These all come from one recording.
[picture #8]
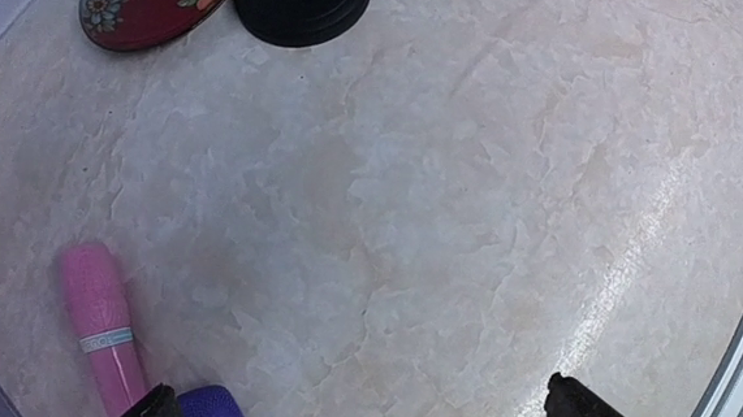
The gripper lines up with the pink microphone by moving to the left.
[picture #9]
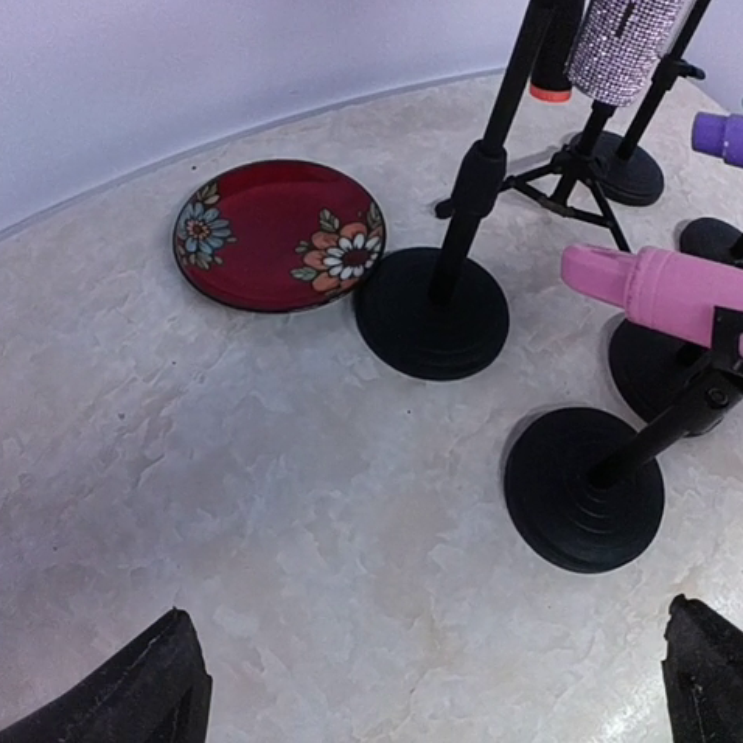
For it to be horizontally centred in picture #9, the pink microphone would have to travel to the left.
